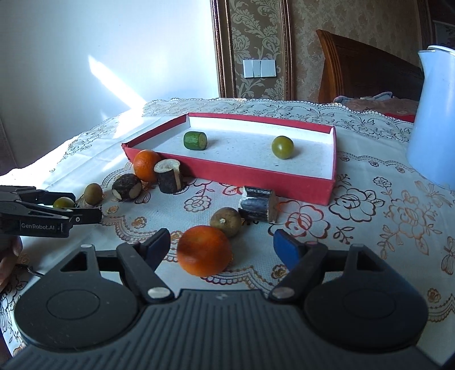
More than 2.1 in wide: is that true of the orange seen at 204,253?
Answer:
No.
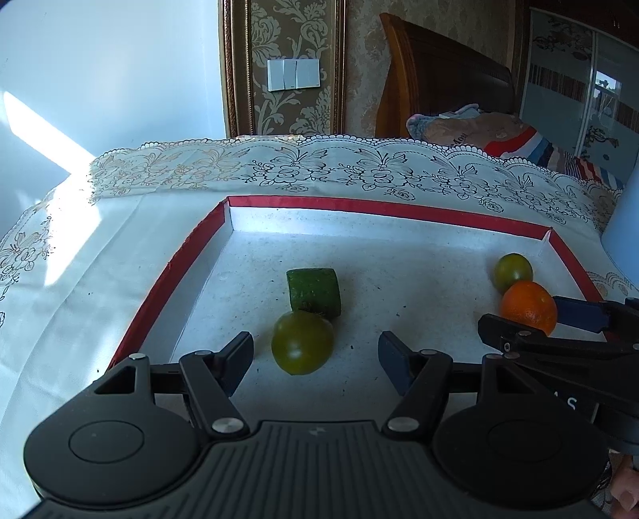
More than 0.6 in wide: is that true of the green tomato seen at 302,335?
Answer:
Yes.
